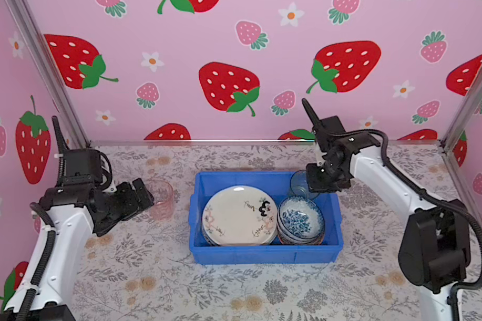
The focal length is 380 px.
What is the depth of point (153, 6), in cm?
93.8
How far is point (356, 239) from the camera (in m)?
1.014
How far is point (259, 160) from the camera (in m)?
1.203
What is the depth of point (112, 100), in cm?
114.1
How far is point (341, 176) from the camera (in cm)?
83.1
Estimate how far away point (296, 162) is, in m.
1.202
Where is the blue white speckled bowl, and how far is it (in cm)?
(299, 220), 95.7 cm
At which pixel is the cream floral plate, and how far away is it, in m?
(234, 216), 1.022 m
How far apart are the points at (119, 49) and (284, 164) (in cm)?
57.8
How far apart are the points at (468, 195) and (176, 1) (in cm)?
100.0
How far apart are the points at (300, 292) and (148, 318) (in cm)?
36.1
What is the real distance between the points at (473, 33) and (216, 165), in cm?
78.0
